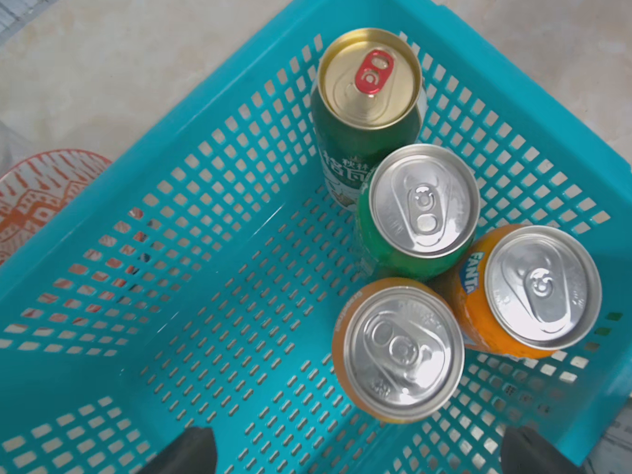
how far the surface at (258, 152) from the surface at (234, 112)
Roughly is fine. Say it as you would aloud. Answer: Thirty-five millimetres.
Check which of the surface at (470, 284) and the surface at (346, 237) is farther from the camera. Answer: The surface at (346, 237).
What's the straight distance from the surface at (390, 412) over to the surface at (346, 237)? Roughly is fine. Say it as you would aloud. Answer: One hundred fifty-one millimetres.
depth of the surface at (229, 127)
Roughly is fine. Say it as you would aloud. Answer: Two hundred thirteen millimetres.
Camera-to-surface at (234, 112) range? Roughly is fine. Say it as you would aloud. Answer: One hundred ninety-four millimetres.
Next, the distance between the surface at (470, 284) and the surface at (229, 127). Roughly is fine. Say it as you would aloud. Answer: One hundred seventy millimetres.
